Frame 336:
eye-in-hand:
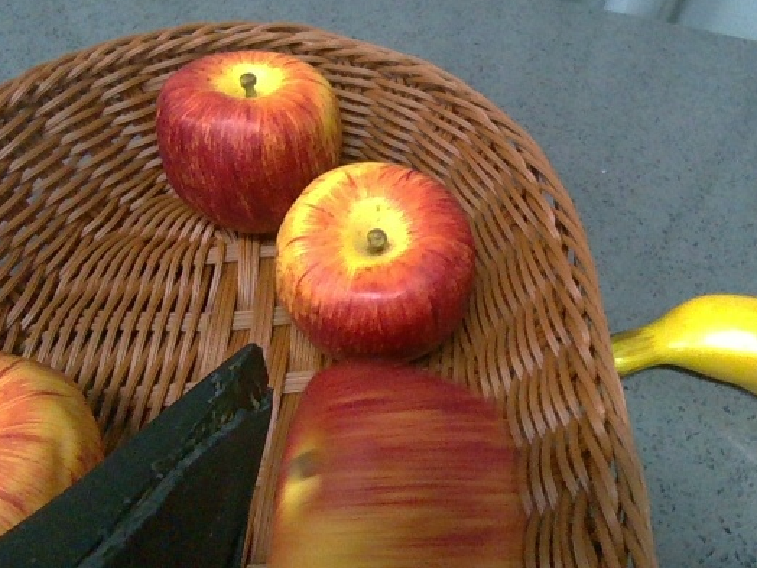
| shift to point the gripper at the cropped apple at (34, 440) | Left 11 centimeters, then down 4 centimeters |
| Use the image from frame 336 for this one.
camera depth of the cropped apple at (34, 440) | 14 centimeters |
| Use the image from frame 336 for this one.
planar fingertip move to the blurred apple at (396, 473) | Left 2 centimeters, then down 6 centimeters |
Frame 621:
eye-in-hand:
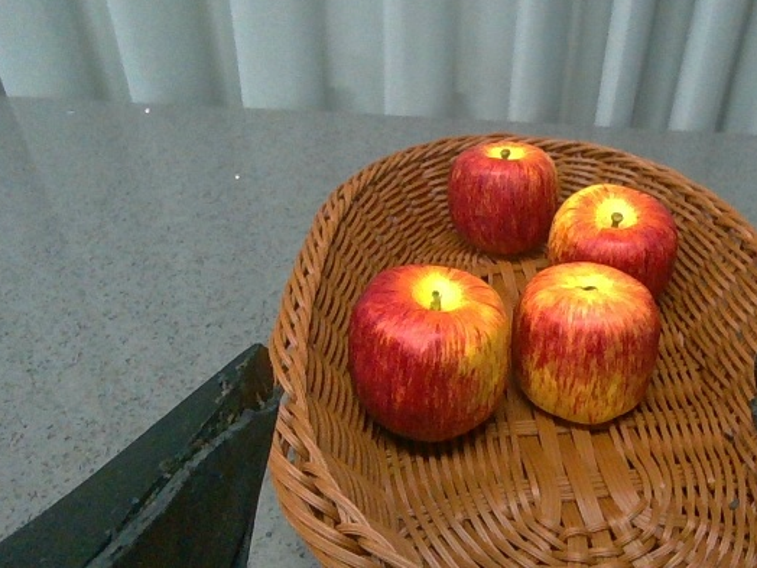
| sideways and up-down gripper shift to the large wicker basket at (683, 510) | Right 8 centimeters, then down 14 centimeters |
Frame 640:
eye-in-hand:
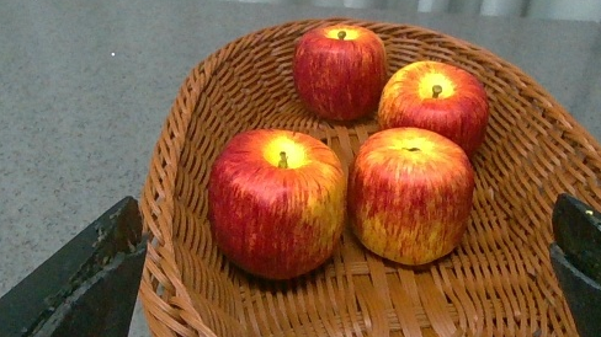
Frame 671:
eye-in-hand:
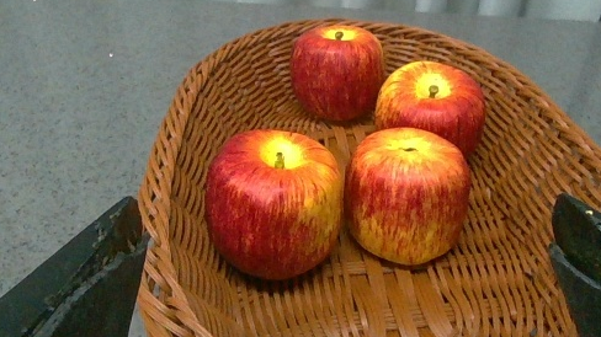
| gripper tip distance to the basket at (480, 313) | 18 centimeters |
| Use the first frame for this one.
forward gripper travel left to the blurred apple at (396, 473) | 2 centimeters |
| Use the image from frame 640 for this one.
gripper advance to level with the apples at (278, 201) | 9 centimeters |
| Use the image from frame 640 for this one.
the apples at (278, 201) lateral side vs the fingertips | Left |
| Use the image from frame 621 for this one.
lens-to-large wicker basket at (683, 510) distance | 23 centimeters |
